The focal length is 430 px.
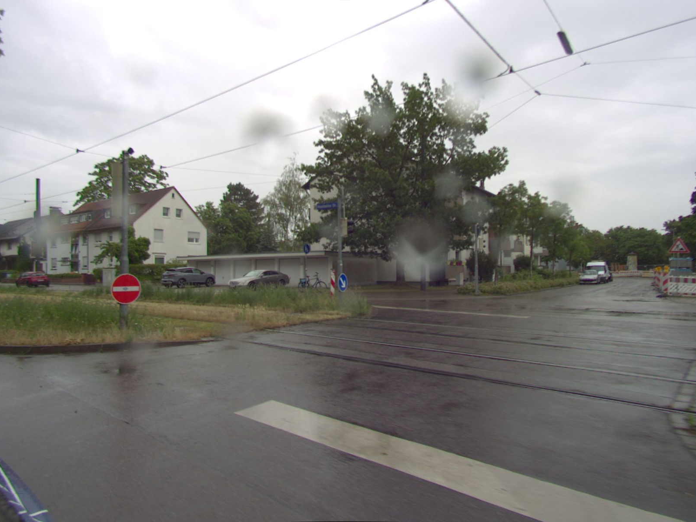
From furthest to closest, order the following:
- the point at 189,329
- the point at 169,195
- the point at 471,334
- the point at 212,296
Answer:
1. the point at 169,195
2. the point at 212,296
3. the point at 189,329
4. the point at 471,334

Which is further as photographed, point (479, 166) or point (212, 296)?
point (479, 166)

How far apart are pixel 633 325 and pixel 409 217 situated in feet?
51.8

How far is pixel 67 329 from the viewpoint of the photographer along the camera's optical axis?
8908 millimetres

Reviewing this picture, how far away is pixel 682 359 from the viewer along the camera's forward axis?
69.3 ft

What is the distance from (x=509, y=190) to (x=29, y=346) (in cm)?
2449

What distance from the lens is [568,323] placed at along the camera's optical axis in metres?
10.8

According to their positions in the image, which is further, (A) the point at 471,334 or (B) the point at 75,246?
(B) the point at 75,246

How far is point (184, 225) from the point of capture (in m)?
52.0

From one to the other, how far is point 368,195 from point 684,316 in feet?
57.1

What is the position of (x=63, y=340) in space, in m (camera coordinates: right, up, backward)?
(-5.17, -1.41, -7.89)

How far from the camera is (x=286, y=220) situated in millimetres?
55203

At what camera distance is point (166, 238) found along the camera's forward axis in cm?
5004

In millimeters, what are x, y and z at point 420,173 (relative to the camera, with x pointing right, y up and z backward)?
(4643, 5400, -27509)

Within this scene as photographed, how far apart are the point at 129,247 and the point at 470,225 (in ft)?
99.0

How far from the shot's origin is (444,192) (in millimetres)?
29373

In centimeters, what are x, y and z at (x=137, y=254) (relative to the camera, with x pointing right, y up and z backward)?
(-2019, 65, -4168)

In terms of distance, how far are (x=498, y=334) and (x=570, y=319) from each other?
12.0 ft

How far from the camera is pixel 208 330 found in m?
10.00

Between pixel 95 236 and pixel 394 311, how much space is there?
163 ft

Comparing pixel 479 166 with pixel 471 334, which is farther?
pixel 479 166

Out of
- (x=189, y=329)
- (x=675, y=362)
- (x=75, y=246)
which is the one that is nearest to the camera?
(x=189, y=329)

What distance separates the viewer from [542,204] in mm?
32809
